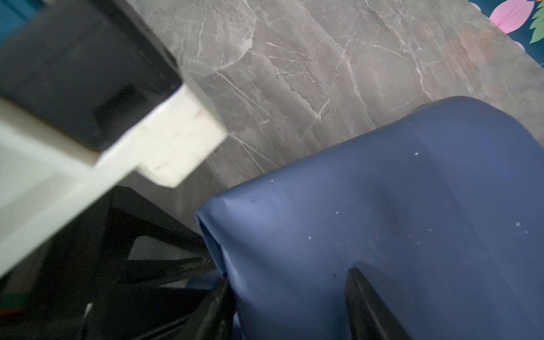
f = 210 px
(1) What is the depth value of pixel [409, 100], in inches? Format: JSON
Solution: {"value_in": 8.5}
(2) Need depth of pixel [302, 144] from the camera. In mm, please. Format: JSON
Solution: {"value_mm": 193}
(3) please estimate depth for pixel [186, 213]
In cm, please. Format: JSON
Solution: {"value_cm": 17.0}
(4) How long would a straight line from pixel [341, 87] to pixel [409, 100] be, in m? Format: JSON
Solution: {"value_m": 0.078}
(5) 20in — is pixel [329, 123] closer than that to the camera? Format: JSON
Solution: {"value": true}
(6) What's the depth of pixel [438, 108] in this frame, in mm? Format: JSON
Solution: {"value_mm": 132}
